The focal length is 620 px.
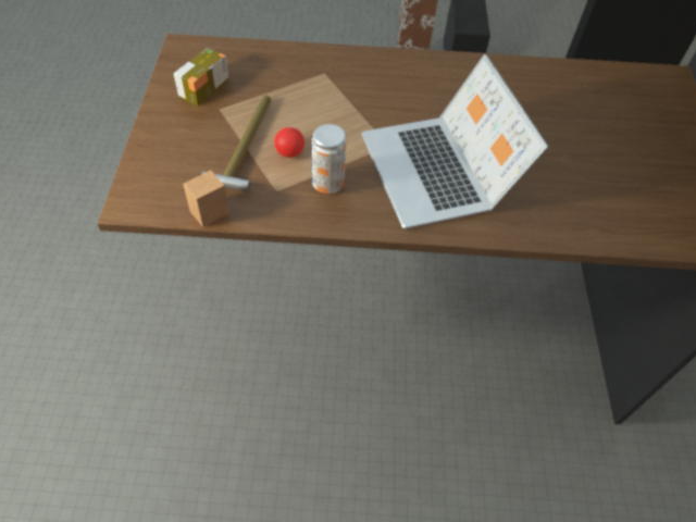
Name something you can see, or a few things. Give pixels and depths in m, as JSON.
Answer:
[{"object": "box", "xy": [201, 76], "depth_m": 1.537}, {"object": "hammer", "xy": [243, 149], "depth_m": 1.464}, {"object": "laptop", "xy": [458, 153], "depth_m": 1.503}]

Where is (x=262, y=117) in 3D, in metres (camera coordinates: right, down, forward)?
(-0.214, -0.359, 1.545)

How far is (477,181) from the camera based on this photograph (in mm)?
1444

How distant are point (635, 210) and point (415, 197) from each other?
511 millimetres

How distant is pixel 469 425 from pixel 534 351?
38.8cm

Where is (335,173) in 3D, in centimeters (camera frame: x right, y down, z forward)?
(-2.8, -19.4, 136.9)

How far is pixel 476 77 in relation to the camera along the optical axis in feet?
4.81

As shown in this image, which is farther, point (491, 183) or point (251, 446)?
point (251, 446)

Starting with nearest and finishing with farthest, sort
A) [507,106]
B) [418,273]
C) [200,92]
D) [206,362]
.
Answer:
[507,106] < [200,92] < [206,362] < [418,273]

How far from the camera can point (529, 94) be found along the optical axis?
1.67 m

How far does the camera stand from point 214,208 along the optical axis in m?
1.34

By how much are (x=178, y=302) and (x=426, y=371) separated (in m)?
0.94

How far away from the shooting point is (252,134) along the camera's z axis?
150.1 cm

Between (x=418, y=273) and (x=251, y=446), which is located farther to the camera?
(x=418, y=273)

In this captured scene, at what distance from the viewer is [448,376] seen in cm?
215.9

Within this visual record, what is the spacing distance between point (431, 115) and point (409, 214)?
1.164 feet

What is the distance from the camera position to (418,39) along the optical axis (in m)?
2.76

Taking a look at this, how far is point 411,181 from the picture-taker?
144.4cm
